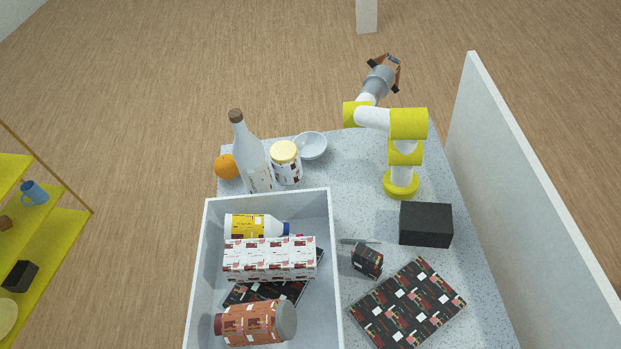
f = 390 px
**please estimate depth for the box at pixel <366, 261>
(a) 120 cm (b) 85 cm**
(b) 85 cm

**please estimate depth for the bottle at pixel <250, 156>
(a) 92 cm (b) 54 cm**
(a) 92 cm

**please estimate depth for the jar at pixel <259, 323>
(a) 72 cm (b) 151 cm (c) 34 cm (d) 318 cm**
(a) 72 cm

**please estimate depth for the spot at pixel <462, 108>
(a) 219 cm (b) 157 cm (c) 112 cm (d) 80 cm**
(c) 112 cm

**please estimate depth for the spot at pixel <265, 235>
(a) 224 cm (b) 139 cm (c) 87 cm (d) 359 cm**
(c) 87 cm

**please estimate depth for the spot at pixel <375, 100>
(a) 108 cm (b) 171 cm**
(a) 108 cm

